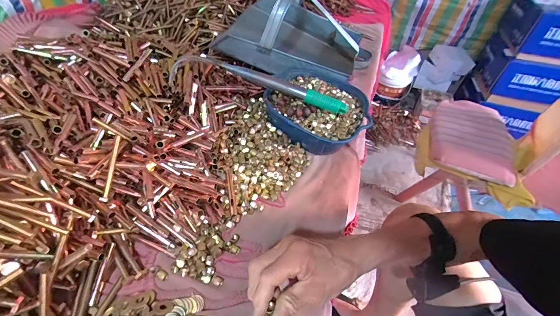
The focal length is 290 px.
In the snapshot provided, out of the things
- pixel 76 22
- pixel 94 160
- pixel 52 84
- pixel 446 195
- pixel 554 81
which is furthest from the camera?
pixel 554 81

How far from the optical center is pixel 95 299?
0.40 m

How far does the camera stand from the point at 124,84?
0.57 meters

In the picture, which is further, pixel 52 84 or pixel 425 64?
pixel 425 64

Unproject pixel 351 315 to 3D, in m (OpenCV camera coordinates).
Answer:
(0.193, 0.420, 0.764)

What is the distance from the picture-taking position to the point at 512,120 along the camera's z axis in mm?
1410

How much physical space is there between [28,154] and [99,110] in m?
0.16

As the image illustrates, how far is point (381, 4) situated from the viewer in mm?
1381

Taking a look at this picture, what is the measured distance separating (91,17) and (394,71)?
1.36 metres

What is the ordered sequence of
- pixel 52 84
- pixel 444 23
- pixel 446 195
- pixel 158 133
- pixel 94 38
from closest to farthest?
1. pixel 158 133
2. pixel 52 84
3. pixel 94 38
4. pixel 446 195
5. pixel 444 23

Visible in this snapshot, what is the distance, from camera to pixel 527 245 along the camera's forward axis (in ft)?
1.16

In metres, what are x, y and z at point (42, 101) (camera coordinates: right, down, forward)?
(-0.442, -0.105, 0.531)

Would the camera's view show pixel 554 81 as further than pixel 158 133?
Yes

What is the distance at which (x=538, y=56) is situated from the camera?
121.3 cm

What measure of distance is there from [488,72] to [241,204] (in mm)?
1500

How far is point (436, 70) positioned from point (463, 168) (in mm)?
844

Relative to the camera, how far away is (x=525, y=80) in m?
1.27

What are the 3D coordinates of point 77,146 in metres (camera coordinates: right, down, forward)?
(-0.312, -0.017, 0.439)

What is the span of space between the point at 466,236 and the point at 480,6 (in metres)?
1.60

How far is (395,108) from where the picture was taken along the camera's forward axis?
5.106 feet

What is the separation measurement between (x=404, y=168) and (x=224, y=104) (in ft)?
3.16

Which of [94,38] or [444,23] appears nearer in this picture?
[94,38]

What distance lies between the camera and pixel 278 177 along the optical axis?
54.6cm
